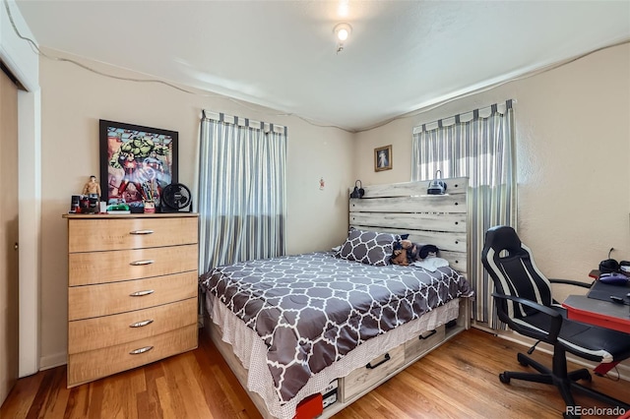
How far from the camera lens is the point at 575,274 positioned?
207 centimetres

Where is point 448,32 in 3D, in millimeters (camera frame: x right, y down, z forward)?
(905, -1198, 1750)

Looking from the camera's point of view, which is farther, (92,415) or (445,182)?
(445,182)

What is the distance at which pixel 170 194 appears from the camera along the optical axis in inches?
91.2

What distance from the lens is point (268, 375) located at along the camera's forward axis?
1.40 meters

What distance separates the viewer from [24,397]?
163 centimetres

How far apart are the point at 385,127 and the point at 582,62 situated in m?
1.86

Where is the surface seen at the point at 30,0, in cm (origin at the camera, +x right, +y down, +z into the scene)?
(-163, -120, 148)

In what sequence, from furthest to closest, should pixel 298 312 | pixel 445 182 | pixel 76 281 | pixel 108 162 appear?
pixel 445 182
pixel 108 162
pixel 76 281
pixel 298 312

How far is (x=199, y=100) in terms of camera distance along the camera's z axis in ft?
8.44

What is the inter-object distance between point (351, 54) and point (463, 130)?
1485 millimetres

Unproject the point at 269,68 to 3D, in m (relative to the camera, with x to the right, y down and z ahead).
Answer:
(-0.39, -1.20, 2.19)

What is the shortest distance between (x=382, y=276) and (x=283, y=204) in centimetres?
146

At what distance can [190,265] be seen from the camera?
2.15 m

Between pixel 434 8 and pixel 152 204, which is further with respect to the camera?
pixel 152 204

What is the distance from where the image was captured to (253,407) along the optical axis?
1.59 meters

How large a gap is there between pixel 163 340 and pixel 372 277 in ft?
5.69

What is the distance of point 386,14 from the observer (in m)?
1.58

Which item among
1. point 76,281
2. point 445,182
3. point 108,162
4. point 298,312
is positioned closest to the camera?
point 298,312

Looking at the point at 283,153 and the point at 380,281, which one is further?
the point at 283,153

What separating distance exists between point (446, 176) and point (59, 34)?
136 inches

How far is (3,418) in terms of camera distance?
4.84ft

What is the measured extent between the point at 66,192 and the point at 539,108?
12.9 feet
